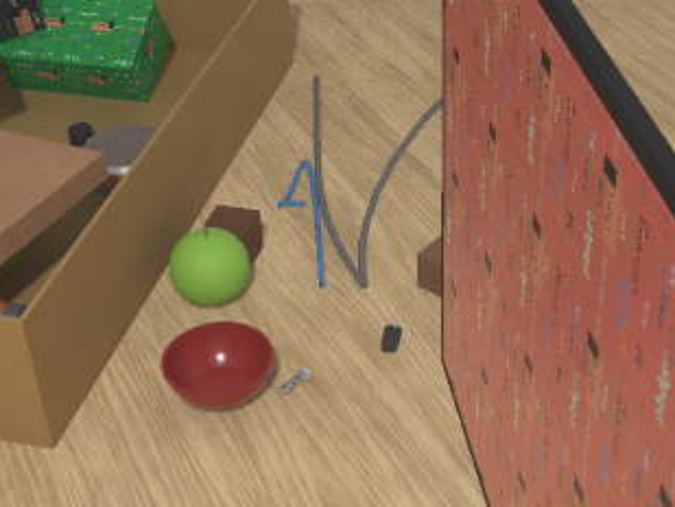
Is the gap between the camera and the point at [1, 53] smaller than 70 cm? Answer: Nope.
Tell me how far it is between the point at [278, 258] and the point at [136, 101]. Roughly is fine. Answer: Approximately 32 cm.
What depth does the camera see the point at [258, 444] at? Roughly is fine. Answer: Approximately 91 cm.
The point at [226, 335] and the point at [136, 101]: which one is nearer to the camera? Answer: The point at [226, 335].
